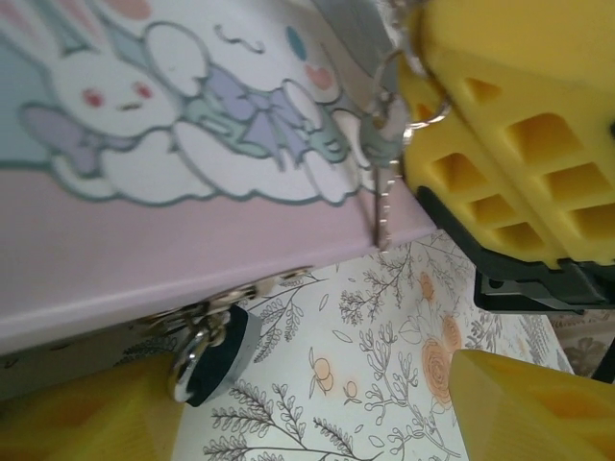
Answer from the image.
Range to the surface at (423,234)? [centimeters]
9.5 centimeters
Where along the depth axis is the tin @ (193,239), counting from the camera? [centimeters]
4.3 centimeters
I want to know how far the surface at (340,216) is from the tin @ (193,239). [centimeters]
3.1 centimeters
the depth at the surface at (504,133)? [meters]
0.070 meters
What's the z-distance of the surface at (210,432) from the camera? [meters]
0.113 meters
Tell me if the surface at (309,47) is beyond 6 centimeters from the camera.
yes
